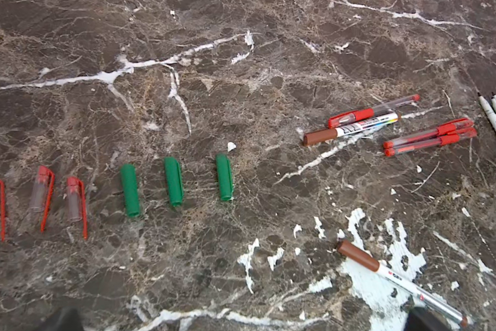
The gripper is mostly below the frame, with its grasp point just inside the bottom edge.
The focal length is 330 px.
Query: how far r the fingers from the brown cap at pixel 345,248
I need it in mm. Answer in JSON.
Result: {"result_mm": 253}
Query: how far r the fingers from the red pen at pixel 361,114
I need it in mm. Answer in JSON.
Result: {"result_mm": 346}
